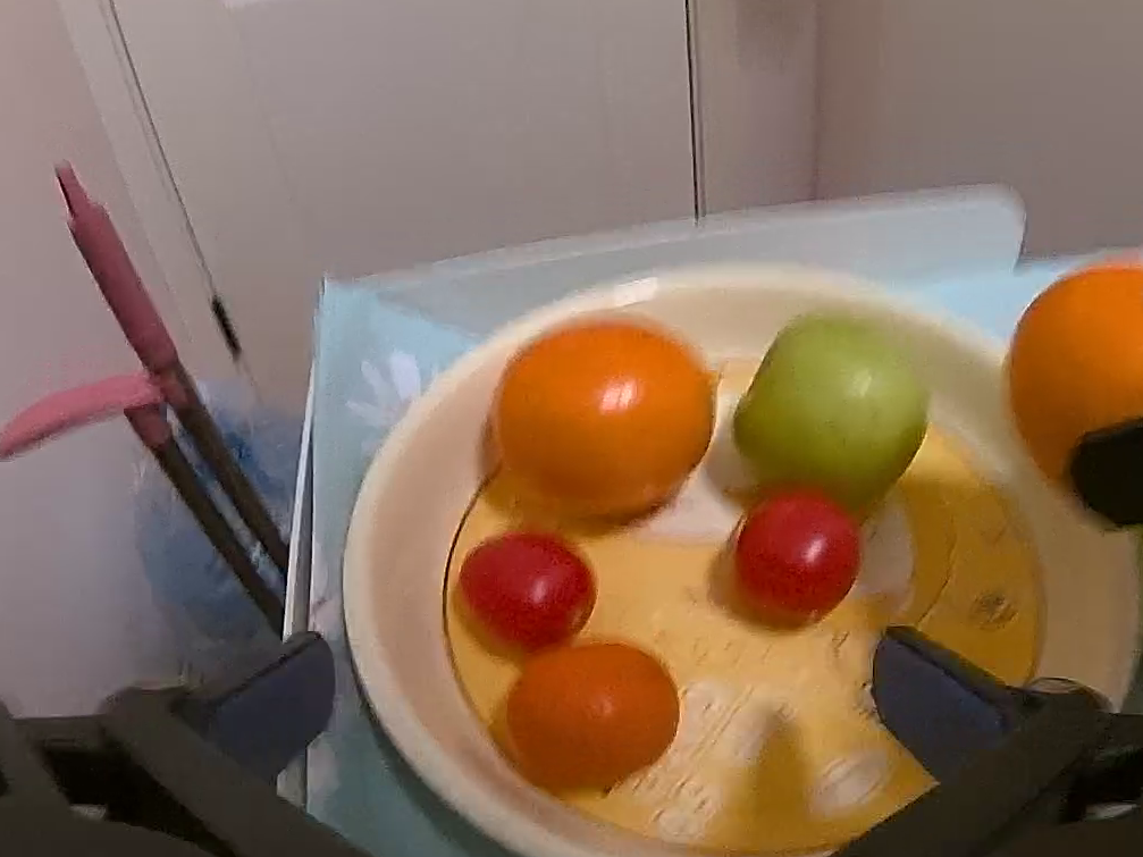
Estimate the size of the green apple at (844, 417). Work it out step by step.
Real size ≈ 4.6 cm
Edges: (758, 370), (912, 454)
Apparent size = √((912 − 758)² + (454 − 370)²) = 175 px
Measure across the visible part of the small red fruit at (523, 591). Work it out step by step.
Real size ≈ 2.8 cm
Edges: (486, 629), (569, 546)
Apparent size = √((569 − 486)² + (629 − 546)²) = 117 px
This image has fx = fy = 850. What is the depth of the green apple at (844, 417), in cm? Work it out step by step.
Distance from the camera = focal length × real size ÷ apparent size = 850 × 4.6 ÷ 175 = 22.3 cm
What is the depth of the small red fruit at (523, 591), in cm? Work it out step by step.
Distance from the camera = focal length × real size ÷ apparent size = 850 × 2.8 ÷ 117 = 20.3 cm
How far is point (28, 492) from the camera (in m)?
0.712
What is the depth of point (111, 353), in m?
0.951
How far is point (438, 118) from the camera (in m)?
1.085
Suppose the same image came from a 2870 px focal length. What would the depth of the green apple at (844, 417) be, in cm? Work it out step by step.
Distance from the camera = focal length × real size ÷ apparent size = 2870 × 4.6 ÷ 175 = 75.4 cm
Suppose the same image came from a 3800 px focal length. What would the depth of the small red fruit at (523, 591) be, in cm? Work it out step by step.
Distance from the camera = focal length × real size ÷ apparent size = 3800 × 2.8 ÷ 117 = 90.9 cm
